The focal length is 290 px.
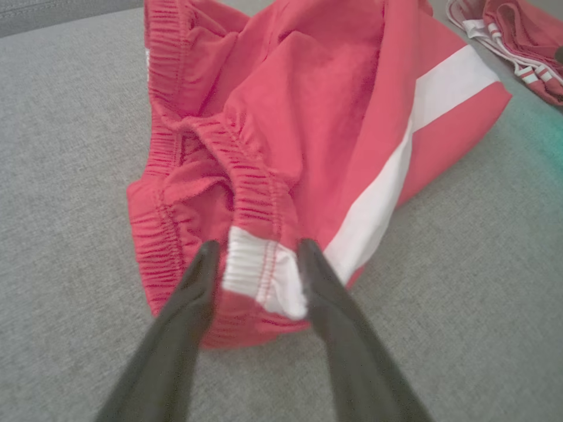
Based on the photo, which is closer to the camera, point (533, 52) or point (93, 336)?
point (93, 336)

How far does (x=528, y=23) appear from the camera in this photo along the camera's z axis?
0.294 metres

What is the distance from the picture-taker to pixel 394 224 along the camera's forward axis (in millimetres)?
165

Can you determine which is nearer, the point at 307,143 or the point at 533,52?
the point at 307,143

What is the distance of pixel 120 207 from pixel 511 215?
23.4cm

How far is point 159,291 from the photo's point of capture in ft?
0.369

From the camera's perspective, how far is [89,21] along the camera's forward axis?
0.772 ft

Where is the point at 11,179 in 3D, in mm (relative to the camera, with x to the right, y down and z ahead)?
(-136, -17, 131)

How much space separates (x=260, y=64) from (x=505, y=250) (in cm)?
17.9

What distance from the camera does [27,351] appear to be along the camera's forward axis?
97mm

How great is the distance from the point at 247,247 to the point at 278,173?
0.042 metres

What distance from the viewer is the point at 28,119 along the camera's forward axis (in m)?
0.153

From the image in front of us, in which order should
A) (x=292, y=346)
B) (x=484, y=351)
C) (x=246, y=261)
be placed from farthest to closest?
(x=484, y=351)
(x=292, y=346)
(x=246, y=261)

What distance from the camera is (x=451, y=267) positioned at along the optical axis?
16.1 centimetres

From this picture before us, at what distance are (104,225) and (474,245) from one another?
0.658 feet

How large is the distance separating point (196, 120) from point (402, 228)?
0.403 feet

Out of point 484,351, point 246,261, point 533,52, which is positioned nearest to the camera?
point 246,261

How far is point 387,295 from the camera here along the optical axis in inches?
5.64

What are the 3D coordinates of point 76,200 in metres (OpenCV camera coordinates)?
(-0.100, -0.005, 0.132)

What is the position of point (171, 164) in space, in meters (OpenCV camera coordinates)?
(-0.054, -0.023, 0.139)

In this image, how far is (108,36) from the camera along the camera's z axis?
0.219 metres

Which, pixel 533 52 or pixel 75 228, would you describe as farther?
pixel 533 52

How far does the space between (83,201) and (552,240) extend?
282 mm
